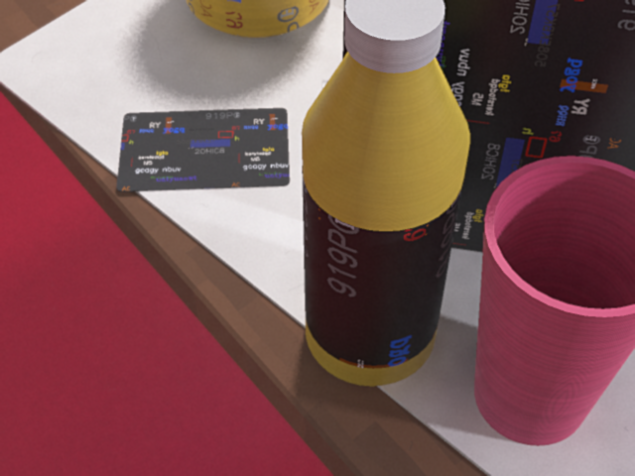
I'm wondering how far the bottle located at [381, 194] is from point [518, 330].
Looks like 0.068 m.
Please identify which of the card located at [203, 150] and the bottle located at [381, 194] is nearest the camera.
The bottle, by the look of it.
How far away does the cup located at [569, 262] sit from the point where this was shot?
Depth: 0.392 m.
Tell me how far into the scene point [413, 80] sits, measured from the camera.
It's roughly 0.310 m from the lens.
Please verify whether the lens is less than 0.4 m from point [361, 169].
yes
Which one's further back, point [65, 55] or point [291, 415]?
That's point [65, 55].
